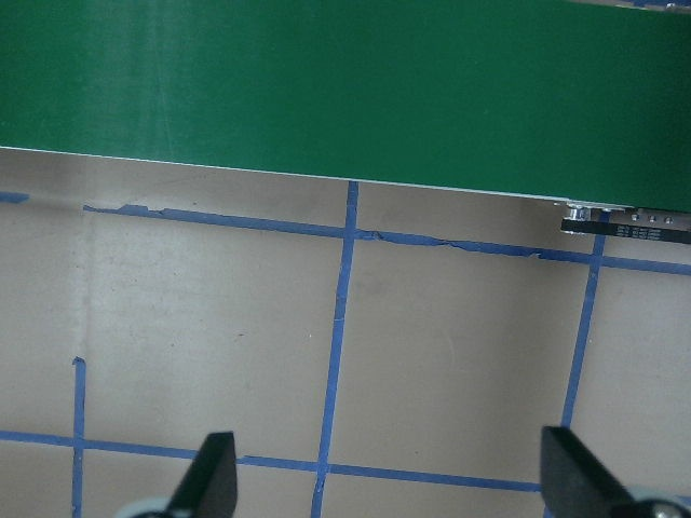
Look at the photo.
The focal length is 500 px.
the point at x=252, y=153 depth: 39.3 cm
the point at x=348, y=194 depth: 47.2 cm
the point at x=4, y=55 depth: 38.3 cm
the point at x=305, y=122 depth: 39.1 cm
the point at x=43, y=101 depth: 38.7 cm
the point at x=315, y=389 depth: 50.0 cm
